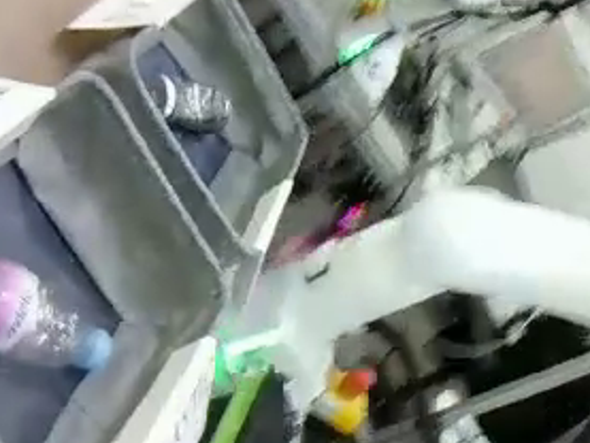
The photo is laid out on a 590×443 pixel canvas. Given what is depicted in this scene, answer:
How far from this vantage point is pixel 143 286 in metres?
0.63

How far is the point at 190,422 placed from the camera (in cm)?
56.6

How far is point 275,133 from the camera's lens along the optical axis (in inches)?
36.24

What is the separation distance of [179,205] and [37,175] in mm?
116

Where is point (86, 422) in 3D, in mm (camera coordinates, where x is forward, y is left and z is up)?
(544, 158, -145)

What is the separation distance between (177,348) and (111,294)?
70mm

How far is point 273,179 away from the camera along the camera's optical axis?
88.0 centimetres

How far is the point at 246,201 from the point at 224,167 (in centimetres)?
5.0

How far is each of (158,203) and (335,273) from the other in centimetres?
39.1

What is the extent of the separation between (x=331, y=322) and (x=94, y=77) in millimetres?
510

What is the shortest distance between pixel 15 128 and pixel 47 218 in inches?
6.28

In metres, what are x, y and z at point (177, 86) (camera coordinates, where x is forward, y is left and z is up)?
(0.791, 0.125, 0.140)

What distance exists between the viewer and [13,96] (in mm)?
480

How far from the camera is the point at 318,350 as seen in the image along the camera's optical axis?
980 millimetres

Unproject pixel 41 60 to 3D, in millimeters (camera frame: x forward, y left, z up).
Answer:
(667, 234, 143)

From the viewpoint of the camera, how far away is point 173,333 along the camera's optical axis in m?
0.64

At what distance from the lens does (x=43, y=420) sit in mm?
519

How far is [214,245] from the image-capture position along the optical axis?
657 millimetres
